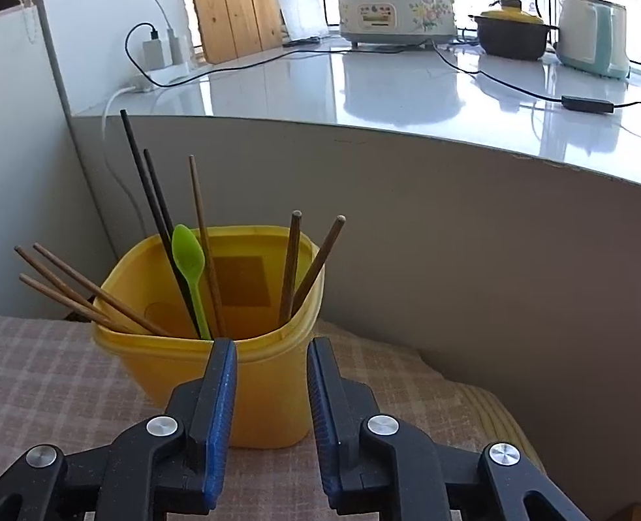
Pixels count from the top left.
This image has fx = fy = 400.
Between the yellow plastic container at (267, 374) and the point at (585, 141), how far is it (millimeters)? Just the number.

307

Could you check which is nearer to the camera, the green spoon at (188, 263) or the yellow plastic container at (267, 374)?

yellow plastic container

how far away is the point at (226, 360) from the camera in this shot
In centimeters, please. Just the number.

9.9

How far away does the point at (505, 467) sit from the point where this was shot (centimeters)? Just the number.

6.5

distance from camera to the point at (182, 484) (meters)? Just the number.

0.064

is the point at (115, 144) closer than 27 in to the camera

Yes.

